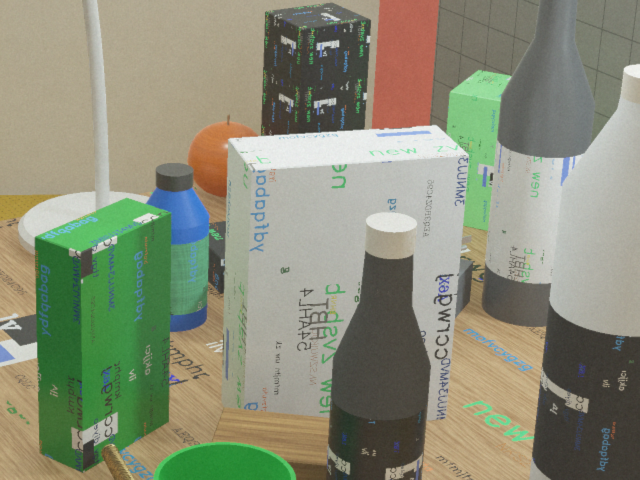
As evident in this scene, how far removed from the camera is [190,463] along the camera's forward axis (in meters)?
1.03

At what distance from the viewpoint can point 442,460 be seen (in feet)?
3.87

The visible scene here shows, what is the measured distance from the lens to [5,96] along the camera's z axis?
3.76 meters

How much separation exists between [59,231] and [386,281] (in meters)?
0.25

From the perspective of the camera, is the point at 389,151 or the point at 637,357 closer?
the point at 637,357

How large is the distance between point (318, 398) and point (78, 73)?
105.24 inches

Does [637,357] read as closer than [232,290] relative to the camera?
Yes

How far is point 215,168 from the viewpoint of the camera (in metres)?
1.57

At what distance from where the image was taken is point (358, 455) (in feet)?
3.31

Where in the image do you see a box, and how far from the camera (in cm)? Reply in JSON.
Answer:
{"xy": [103, 331], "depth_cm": 111.7}

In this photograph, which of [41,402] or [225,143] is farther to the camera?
[225,143]

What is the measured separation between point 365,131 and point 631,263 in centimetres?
25.4

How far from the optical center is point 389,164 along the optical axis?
1.14 metres

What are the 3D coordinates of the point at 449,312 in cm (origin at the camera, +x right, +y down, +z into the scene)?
(9.3, 5.2, 119.8)

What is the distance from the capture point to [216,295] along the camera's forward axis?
55.56 inches

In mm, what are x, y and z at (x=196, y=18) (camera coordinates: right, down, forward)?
(-278, -499, 3749)

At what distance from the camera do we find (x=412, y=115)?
267.4 centimetres

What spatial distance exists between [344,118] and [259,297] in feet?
1.42
